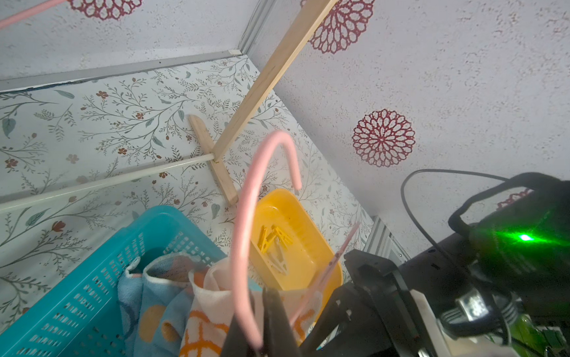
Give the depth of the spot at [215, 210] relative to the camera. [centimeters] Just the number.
44.0
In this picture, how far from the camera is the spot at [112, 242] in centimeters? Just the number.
24.7
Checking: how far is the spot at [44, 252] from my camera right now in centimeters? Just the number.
27.3
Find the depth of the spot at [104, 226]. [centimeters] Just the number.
32.3
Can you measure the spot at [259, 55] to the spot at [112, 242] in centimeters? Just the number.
73.7
